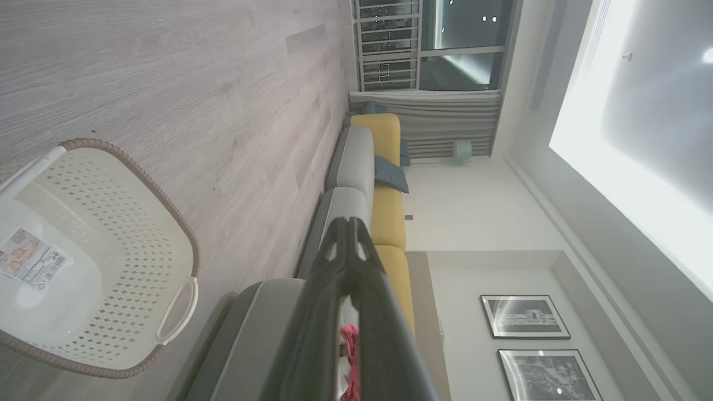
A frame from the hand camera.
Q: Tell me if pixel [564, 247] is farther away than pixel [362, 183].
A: Yes
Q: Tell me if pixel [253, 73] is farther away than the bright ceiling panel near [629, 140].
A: No
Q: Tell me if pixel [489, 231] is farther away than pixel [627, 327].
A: Yes
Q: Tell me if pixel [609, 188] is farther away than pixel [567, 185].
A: No
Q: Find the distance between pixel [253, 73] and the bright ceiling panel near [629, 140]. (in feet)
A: About 11.9 feet
